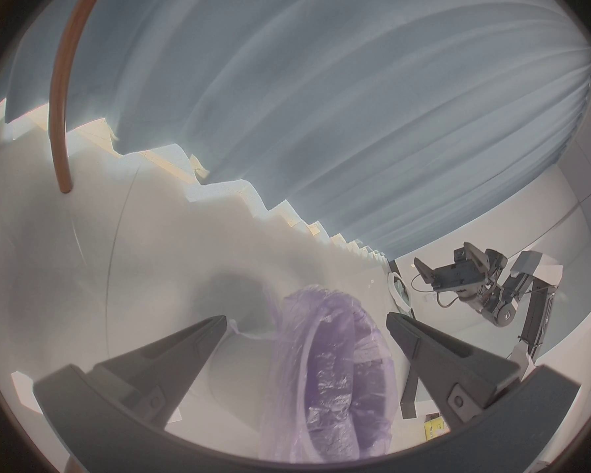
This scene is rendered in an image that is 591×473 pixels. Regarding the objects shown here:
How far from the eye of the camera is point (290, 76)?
0.705ft

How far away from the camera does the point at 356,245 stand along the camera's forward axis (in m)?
1.178

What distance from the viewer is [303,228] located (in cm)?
73.3

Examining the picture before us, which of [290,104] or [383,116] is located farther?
[383,116]

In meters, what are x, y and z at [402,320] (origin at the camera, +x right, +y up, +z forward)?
(0.055, -0.044, 0.074)

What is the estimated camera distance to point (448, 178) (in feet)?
1.964

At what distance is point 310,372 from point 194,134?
1.544 ft

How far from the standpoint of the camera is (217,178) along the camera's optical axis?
1.289 ft

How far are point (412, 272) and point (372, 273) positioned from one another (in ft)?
3.142

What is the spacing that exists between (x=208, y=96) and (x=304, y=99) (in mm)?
199

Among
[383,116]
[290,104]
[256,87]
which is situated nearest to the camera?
[256,87]

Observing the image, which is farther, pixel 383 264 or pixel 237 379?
pixel 383 264

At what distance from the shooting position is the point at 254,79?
0.235 metres

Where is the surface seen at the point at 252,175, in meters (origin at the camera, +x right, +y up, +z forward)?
(-0.132, 0.183, 0.494)

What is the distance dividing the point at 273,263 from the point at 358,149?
39.3 centimetres

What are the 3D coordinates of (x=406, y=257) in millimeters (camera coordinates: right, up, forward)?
(1341, -259, 1830)

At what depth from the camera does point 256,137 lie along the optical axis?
0.324m

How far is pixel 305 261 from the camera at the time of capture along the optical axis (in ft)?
2.073

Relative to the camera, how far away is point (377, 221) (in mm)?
850

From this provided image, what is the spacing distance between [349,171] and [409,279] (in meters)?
1.858

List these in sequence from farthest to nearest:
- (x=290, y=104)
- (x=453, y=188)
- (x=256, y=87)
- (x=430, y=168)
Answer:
(x=453, y=188) > (x=430, y=168) > (x=290, y=104) > (x=256, y=87)

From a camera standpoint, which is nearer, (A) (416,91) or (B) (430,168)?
(A) (416,91)

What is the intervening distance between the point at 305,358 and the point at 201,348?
0.102 meters
